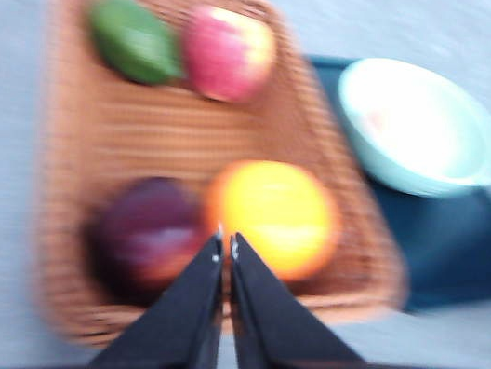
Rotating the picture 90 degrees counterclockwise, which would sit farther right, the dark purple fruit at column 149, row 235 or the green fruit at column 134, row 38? the dark purple fruit
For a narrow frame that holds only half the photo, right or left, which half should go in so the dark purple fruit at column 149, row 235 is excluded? right
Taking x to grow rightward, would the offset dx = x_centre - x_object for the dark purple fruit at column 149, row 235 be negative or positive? positive
